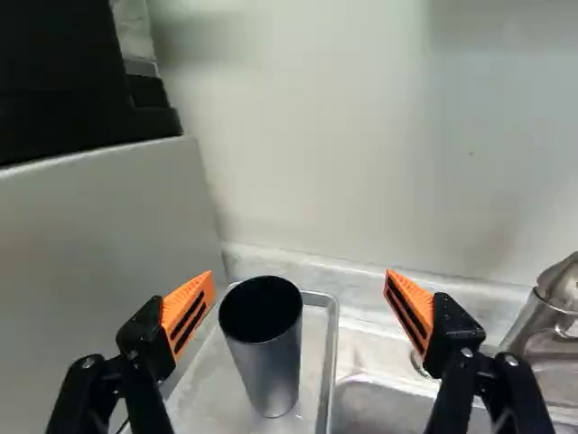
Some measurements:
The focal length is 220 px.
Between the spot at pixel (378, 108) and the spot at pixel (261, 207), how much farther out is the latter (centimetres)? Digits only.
12.4
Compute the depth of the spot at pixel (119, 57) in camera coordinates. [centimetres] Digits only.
21.8
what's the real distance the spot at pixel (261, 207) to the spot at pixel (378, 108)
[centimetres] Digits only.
25.4
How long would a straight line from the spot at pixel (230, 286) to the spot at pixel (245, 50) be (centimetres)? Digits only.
40.8
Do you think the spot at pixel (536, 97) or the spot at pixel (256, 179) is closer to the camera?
spot at pixel (536, 97)
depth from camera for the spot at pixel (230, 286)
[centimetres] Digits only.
44.8
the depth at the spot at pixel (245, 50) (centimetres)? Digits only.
30.8
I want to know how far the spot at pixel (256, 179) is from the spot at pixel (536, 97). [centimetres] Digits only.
39.6
